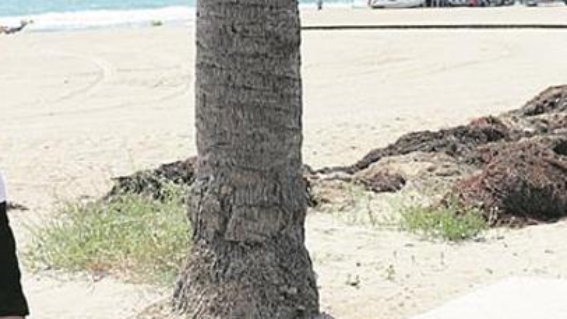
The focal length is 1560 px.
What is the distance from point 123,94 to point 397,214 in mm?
12898

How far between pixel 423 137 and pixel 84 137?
491cm

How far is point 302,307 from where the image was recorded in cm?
756

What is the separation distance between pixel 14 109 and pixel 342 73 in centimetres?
623

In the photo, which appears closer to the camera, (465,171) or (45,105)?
(465,171)

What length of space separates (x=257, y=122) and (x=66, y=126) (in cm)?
1122

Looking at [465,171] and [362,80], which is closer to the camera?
[465,171]

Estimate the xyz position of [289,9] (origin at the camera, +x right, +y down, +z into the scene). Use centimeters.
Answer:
(3, -71, 746)

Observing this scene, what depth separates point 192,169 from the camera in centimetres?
1122

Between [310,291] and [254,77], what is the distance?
3.60 ft

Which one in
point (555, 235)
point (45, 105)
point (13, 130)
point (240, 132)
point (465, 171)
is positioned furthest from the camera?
point (45, 105)

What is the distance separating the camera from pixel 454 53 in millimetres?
27636

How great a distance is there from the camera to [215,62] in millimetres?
7405

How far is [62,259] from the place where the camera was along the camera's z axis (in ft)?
29.6

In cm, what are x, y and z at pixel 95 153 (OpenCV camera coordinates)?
(-187, -6, 1545)

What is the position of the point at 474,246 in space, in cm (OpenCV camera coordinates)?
(115, 53, 941)

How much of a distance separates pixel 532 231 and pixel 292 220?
2.87m

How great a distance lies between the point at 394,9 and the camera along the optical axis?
54.1 m

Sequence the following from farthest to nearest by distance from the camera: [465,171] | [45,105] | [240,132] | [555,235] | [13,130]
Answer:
[45,105] > [13,130] > [465,171] > [555,235] > [240,132]

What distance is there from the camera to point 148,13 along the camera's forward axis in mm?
79763

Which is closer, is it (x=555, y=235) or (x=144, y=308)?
(x=144, y=308)

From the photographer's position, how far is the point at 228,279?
7.44m

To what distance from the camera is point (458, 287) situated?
8.31 metres
